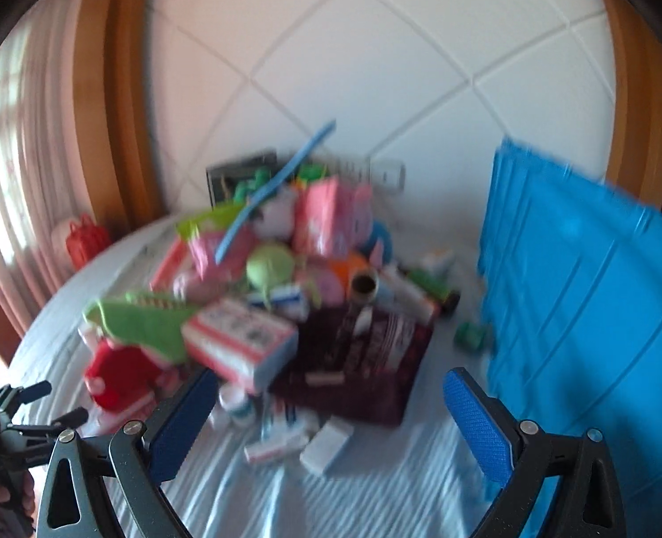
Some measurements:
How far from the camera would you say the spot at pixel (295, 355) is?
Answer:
about 32.4 centimetres
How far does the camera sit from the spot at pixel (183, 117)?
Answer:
about 70.9 centimetres
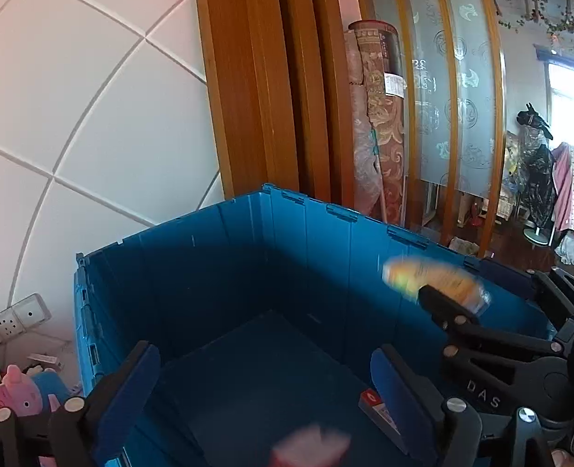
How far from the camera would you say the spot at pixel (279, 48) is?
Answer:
about 61.3 centimetres
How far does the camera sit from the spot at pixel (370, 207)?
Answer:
about 105.9 centimetres
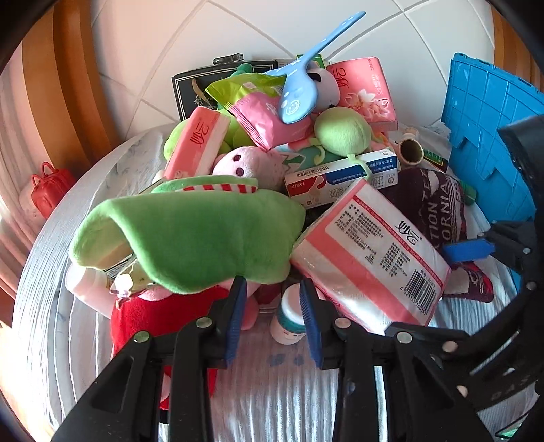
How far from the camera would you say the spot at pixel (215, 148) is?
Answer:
about 23.7 centimetres
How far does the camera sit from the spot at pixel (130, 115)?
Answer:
about 60.5 centimetres
